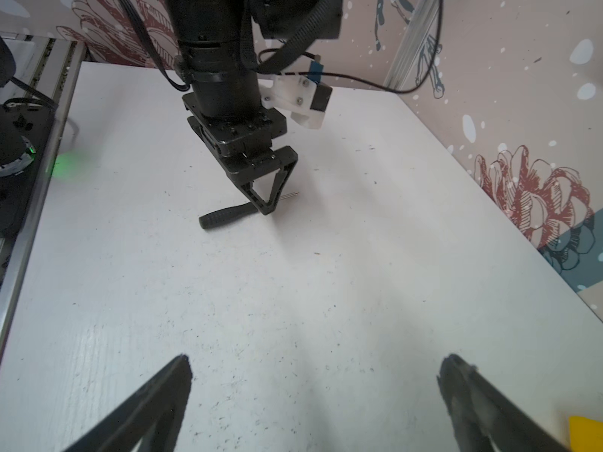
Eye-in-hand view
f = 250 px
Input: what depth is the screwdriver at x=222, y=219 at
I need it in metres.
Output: 0.318 m
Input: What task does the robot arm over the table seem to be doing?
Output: Picking up a dark-handled tool
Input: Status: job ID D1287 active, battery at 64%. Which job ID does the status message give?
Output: The job ID is D1287.
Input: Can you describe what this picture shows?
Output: A black robotic gripper reaches down to a dark-handled tool on a white table, with floral-patterned wallpaper behind it and two dark fingers in the foreground.
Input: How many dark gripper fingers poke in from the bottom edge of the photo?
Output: Two
